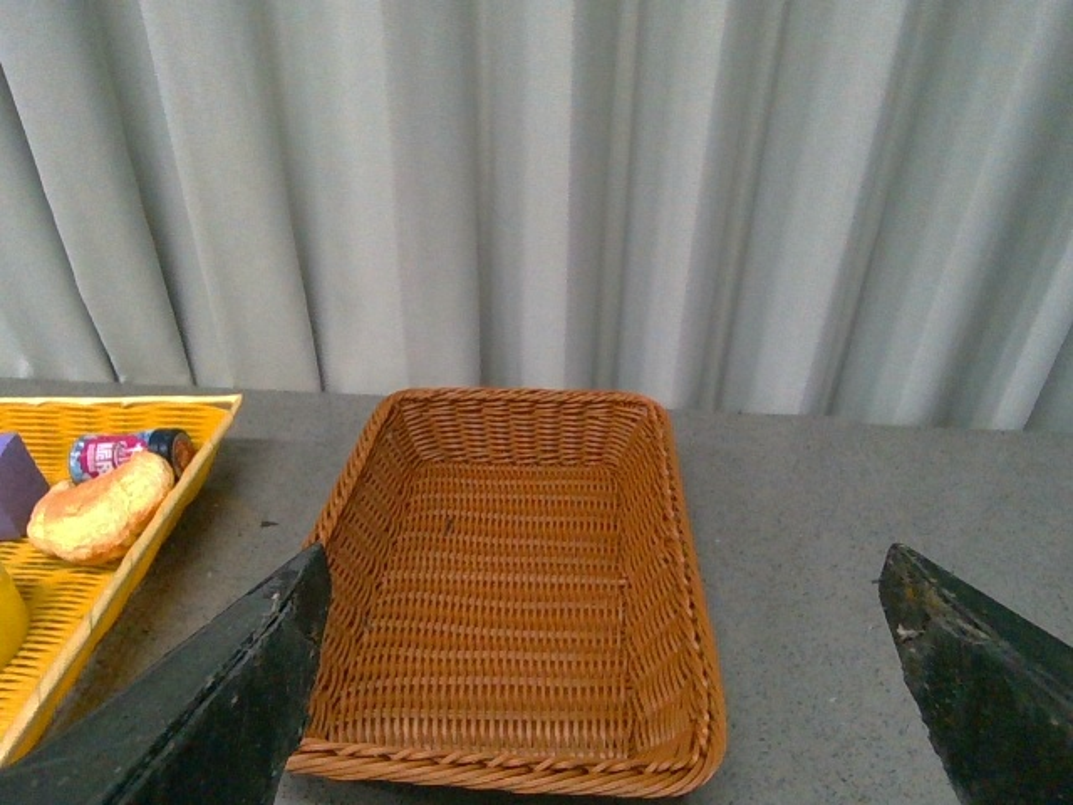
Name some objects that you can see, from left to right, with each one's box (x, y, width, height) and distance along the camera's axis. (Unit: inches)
yellow plastic object: [0, 394, 241, 372], 17.8 in
gray curtain: [0, 0, 1073, 429], 23.1 in
purple box: [0, 433, 49, 107], 20.4 in
yellow plastic object: [0, 564, 29, 105], 16.7 in
bread roll: [27, 451, 147, 114], 18.2 in
brown wicker basket: [288, 389, 438, 408], 17.5 in

